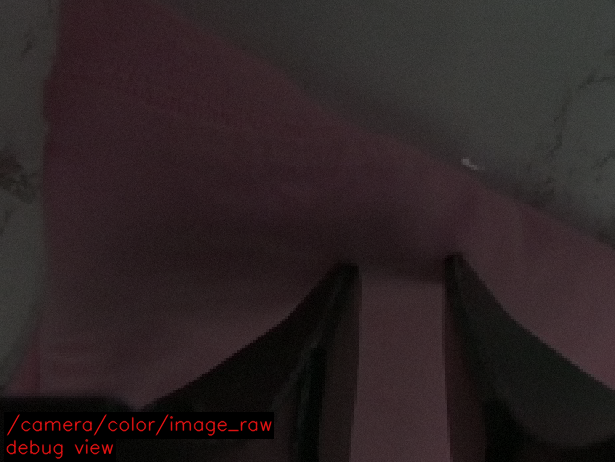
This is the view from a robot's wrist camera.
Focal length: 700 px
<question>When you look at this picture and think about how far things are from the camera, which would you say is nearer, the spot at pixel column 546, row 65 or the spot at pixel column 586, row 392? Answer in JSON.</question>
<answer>{"result": "spot at pixel column 586, row 392"}</answer>
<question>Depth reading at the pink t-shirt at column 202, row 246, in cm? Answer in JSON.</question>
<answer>{"result_cm": 14.1}</answer>
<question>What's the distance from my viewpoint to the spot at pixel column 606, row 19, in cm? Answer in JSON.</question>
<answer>{"result_cm": 15.5}</answer>
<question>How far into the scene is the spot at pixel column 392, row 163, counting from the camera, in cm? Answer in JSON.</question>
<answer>{"result_cm": 14.2}</answer>
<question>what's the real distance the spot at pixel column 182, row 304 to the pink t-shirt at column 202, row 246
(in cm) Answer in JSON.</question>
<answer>{"result_cm": 1.6}</answer>
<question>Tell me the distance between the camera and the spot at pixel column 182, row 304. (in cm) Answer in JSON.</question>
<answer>{"result_cm": 15.0}</answer>
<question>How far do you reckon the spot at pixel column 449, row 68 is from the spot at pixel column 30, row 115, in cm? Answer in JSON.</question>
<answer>{"result_cm": 8.3}</answer>
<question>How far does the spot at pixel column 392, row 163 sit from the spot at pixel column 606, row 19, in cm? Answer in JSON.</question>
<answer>{"result_cm": 6.6}</answer>
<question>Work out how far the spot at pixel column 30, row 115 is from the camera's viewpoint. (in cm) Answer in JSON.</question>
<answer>{"result_cm": 13.0}</answer>
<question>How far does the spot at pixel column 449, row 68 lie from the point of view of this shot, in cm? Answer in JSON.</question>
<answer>{"result_cm": 14.9}</answer>
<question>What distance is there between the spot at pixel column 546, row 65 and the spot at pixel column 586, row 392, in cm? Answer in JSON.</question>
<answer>{"result_cm": 9.9}</answer>
